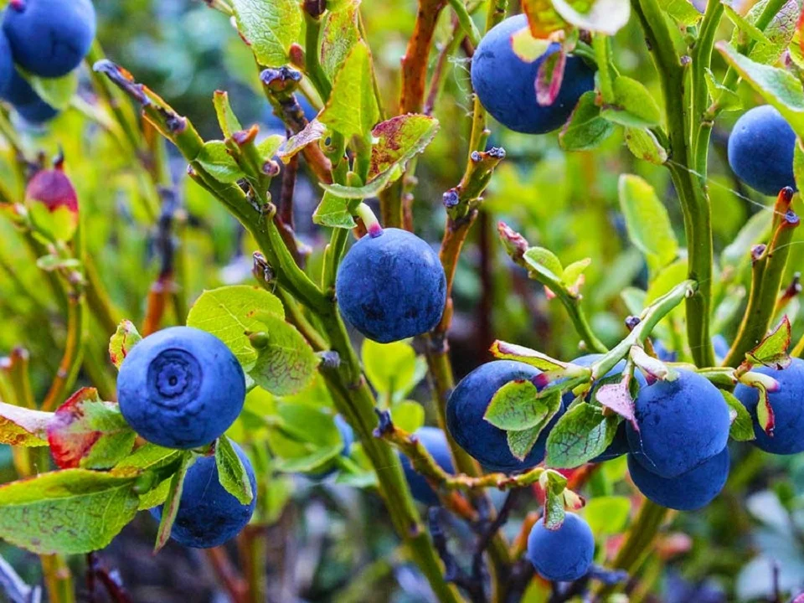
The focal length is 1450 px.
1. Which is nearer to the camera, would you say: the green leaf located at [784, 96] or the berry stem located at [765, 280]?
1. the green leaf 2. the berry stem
1
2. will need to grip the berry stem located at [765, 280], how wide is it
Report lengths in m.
0.002m
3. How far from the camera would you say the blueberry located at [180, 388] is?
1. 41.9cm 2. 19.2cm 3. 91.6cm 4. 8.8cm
4
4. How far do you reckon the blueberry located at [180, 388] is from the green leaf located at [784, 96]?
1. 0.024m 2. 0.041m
2
